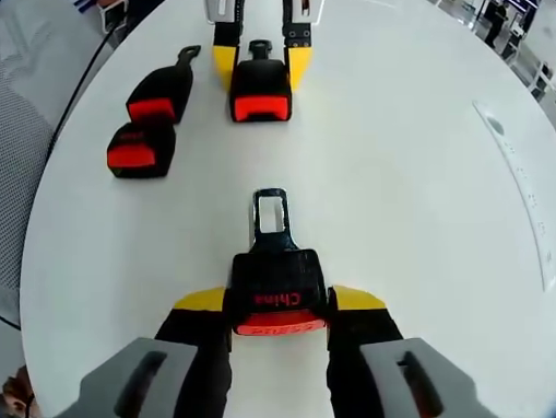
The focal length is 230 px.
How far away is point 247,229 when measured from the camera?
15.1 centimetres

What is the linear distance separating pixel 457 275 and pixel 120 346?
25.5 cm

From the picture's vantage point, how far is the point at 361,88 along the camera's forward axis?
0.704ft

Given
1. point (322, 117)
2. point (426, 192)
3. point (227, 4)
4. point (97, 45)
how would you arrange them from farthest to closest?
point (97, 45) → point (322, 117) → point (426, 192) → point (227, 4)

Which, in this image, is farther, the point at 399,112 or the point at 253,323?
the point at 399,112

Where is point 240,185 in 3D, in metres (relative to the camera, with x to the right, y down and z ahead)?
(-0.026, -0.017, 0.163)

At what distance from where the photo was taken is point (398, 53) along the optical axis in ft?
0.841

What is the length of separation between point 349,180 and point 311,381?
0.143 meters

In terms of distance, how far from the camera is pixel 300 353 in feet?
0.393

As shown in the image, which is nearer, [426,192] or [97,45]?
[426,192]

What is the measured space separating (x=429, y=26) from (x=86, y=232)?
2.562 ft

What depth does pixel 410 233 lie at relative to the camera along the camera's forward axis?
0.154m

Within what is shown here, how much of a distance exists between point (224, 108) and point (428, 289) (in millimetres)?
227

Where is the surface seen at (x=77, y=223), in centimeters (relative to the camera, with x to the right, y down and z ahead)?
(-17.0, 1.6, 14.2)

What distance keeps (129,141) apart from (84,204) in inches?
2.94

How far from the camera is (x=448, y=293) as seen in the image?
5.31 inches

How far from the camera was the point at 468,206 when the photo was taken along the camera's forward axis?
0.166m

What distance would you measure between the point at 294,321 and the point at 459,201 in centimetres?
18.1

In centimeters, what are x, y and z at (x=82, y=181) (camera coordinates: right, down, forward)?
(-18.2, -2.2, 15.8)

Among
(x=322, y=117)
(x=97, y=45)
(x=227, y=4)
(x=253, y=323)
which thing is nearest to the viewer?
(x=253, y=323)

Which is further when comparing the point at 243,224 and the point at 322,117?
the point at 322,117

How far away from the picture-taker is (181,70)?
7.06 inches

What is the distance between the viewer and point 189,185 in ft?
0.529
